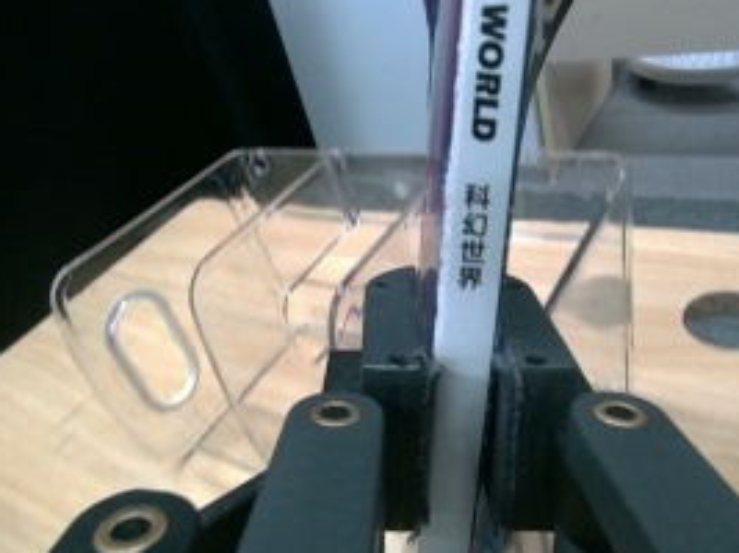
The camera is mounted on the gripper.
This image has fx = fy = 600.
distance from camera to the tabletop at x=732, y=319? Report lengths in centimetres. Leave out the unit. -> 33.7
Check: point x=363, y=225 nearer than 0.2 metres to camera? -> No
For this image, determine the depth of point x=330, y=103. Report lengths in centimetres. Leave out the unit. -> 189.7
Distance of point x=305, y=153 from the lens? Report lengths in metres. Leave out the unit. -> 0.339
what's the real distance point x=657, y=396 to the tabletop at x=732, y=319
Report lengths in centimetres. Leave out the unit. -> 7.3
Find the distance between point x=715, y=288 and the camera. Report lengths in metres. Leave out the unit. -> 0.358
